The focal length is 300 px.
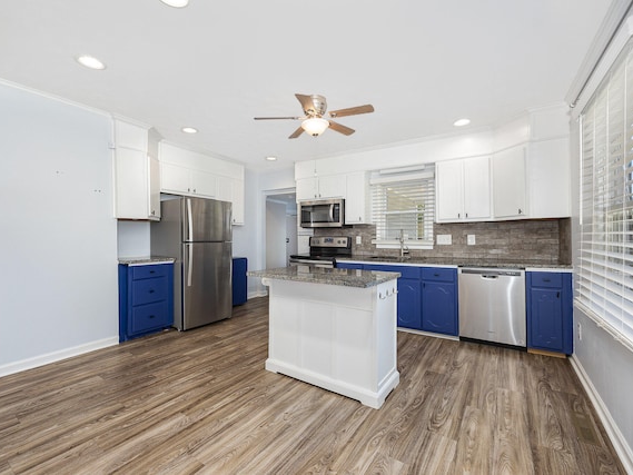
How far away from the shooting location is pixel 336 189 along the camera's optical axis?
4.65 metres

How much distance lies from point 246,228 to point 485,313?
4.09m

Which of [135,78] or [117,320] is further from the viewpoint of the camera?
[117,320]

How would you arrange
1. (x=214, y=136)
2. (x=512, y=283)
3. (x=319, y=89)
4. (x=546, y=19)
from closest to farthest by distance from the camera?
(x=546, y=19) → (x=319, y=89) → (x=512, y=283) → (x=214, y=136)

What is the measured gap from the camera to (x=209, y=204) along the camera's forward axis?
3999 millimetres

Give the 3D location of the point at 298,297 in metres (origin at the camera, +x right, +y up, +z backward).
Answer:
(-0.15, -0.51, -2.49)

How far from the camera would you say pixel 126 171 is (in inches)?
132

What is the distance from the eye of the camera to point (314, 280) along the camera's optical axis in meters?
2.09

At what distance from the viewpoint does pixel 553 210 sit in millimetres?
3067

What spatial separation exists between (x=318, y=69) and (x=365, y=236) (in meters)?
2.79

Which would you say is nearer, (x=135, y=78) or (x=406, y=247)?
(x=135, y=78)

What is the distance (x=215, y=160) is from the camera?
4.70 m

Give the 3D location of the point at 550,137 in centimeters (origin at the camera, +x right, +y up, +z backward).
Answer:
(236, 101, -306)

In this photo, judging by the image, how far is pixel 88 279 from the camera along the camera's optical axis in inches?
120

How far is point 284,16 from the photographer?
1.77 meters

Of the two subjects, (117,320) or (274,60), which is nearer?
(274,60)

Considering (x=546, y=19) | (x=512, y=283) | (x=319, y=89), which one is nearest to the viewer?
(x=546, y=19)

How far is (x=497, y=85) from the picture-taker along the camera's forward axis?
2589 millimetres

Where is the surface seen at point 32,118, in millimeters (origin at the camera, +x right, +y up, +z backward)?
(-2610, 1093, -2667)

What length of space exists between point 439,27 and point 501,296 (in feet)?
8.58

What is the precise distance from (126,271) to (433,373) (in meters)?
3.39

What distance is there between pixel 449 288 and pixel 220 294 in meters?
2.99

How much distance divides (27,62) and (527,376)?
187 inches
